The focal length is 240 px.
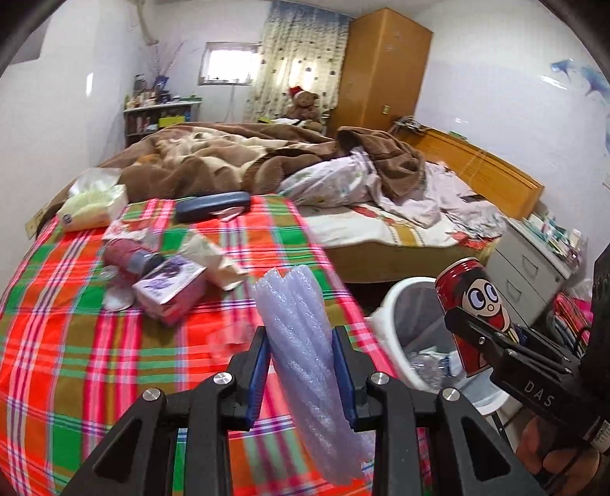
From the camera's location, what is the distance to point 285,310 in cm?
11.4

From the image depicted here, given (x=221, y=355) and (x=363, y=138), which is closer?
(x=221, y=355)

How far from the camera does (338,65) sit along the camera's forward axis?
204.1cm

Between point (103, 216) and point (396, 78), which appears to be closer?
point (103, 216)

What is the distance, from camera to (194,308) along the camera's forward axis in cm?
24.0

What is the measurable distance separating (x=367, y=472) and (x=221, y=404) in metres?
0.167

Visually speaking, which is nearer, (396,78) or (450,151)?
(450,151)

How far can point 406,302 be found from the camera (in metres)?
0.357

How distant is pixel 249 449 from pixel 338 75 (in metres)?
2.874

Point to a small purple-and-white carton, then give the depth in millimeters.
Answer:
(168, 290), 207 millimeters

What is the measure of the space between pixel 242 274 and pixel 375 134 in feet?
3.667

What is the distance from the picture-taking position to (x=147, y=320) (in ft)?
0.691

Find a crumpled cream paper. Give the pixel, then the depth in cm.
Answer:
(219,262), 24.6 cm

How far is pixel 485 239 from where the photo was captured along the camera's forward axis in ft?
2.986

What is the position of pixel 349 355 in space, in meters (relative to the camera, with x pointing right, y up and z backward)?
(0.018, -0.044, -0.090)

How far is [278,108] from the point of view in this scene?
89.91 inches

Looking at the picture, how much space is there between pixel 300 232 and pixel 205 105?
247.8 cm

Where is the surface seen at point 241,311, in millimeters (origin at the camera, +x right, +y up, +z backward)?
(-70, -69, -251)

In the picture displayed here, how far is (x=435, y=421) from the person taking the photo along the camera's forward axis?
0.055 metres
